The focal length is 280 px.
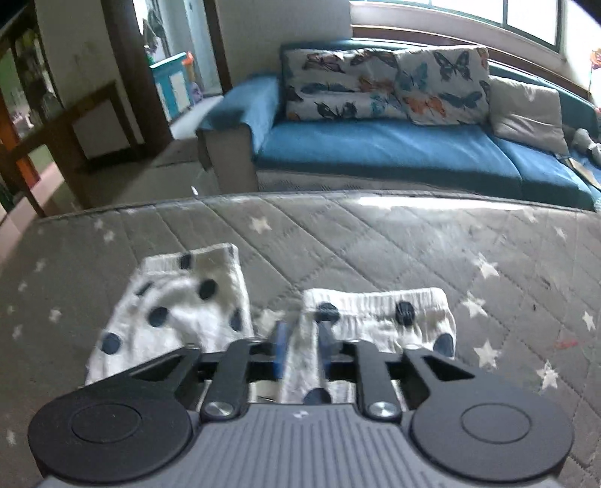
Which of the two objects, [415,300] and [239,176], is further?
[239,176]

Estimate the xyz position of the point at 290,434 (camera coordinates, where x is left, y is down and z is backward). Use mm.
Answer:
(2, 38, -52)

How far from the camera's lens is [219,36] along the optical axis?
1.249 meters

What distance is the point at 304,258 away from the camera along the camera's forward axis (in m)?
0.261

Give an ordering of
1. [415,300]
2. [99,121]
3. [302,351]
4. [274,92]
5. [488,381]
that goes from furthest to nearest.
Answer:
[99,121] > [274,92] > [415,300] > [302,351] > [488,381]

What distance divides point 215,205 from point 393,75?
132.3cm

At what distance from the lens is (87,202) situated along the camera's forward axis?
1563 mm

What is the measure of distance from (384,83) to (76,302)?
1.490 m

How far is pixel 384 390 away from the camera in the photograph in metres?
0.065

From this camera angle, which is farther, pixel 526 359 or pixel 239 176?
pixel 239 176

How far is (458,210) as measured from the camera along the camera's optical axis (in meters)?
0.285

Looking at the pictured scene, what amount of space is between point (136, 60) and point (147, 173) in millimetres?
934

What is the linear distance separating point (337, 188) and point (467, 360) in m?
0.891

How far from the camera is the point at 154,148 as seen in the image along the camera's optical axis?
1955 millimetres

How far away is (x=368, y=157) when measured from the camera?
0.959 m

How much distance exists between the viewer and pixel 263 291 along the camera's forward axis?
0.242m

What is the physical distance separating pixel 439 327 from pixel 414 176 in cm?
90.7

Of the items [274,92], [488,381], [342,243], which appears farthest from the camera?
[274,92]

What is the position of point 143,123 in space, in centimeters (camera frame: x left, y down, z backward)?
(126.3, -110.4, -178.7)

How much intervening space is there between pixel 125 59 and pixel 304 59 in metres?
1.363

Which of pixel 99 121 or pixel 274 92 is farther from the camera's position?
pixel 99 121

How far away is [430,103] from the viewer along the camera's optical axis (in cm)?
116.0

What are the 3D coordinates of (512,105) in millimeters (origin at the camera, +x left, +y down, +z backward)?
(-1192, -877, -1053)
